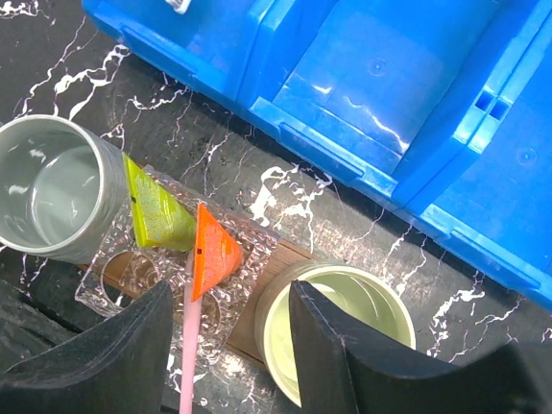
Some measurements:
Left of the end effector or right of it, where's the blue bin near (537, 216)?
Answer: right
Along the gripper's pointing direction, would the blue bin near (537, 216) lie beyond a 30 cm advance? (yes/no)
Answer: no
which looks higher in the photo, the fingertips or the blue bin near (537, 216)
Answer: the blue bin near (537, 216)
